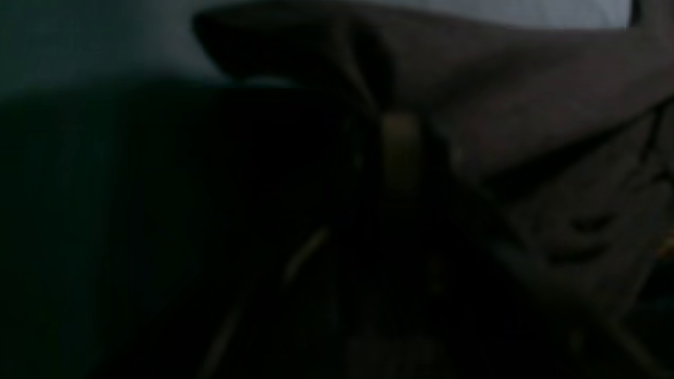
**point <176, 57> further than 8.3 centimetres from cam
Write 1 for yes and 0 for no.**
1

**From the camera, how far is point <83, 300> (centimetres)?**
13.3

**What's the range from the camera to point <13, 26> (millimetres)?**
123

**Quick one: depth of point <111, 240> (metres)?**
0.137

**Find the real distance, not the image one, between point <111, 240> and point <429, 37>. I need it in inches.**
5.9

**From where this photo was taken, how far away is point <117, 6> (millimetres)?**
138

